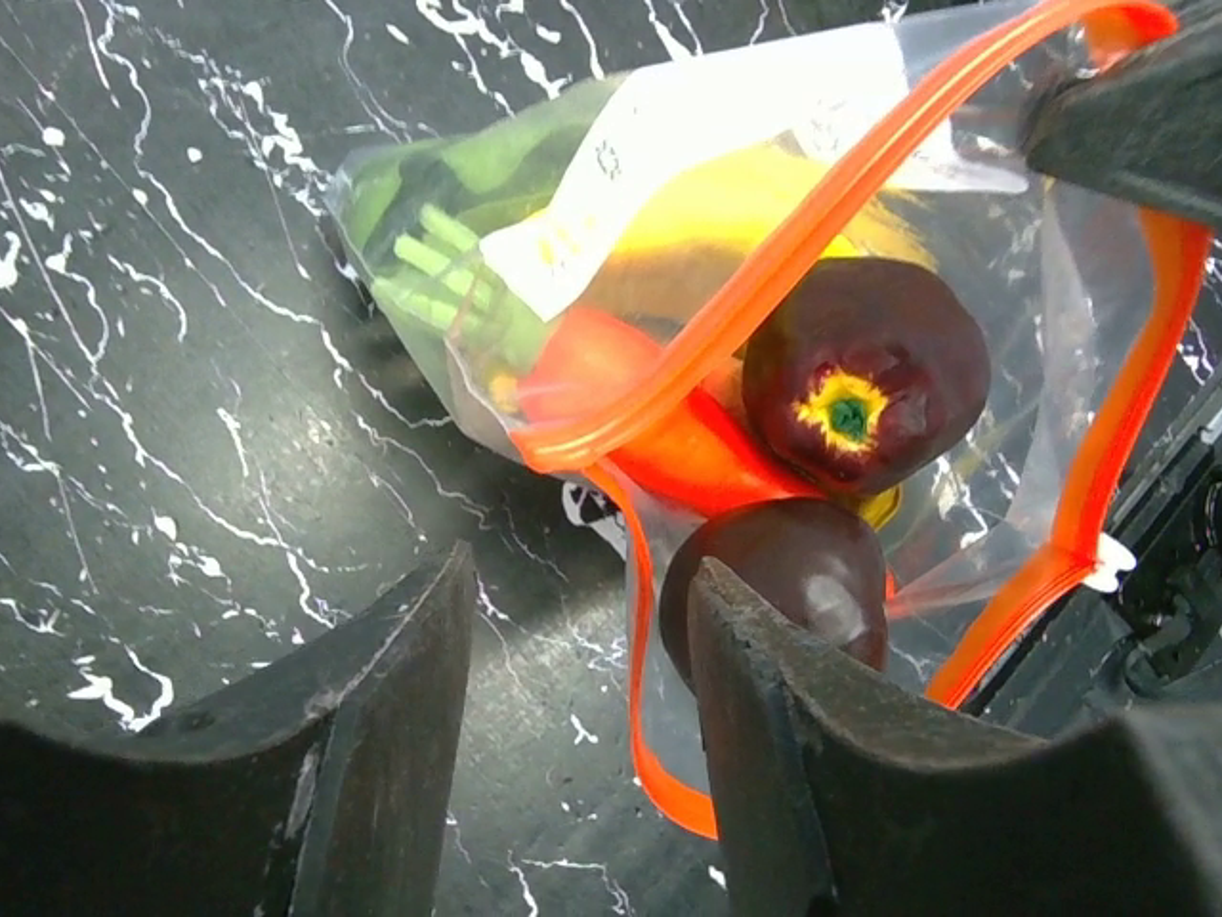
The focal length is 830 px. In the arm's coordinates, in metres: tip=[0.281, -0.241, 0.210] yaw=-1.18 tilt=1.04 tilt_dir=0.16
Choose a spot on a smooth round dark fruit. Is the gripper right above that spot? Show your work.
Smooth round dark fruit: pixel (797, 545)
Where the gripper would land: (412, 567)
Offset right in the image ≈ 0.064 m
Offset up in the image ≈ 0.005 m
Image right, in the arm's axes = (cos(yaw), sin(yaw)) = (cos(-1.18), sin(-1.18)) = (0.381, -0.925)
Image up, in the arm's axes = (-sin(yaw), cos(yaw)) = (0.925, 0.381)
Move = offset right × image right + offset up × image up = 0.064 × (0.381, -0.925) + 0.005 × (0.925, 0.381) = (0.029, -0.057) m
Target = tip + move = (0.281, -0.241) + (0.029, -0.057) = (0.310, -0.298) m
Length of the move = √(0.029² + (-0.057)²) = 0.064 m
Lined up (within 0.02 m)? 0.064 ≥ 0.02, so no
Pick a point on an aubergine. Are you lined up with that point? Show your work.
Aubergine: pixel (863, 354)
Where the gripper would land: (412, 567)
Offset right in the image ≈ 0.076 m
Offset up in the image ≈ 0.050 m
Image right, in the arm's axes = (cos(yaw), sin(yaw)) = (cos(-1.18), sin(-1.18)) = (0.381, -0.925)
Image up, in the arm's axes = (-sin(yaw), cos(yaw)) = (0.925, 0.381)
Move = offset right × image right + offset up × image up = 0.076 × (0.381, -0.925) + 0.050 × (0.925, 0.381) = (0.075, -0.051) m
Target = tip + move = (0.281, -0.241) + (0.075, -0.051) = (0.356, -0.292) m
Length of the move = √(0.075² + (-0.051)²) = 0.091 m
Lined up (within 0.02 m)? 0.091 ≥ 0.02, so no
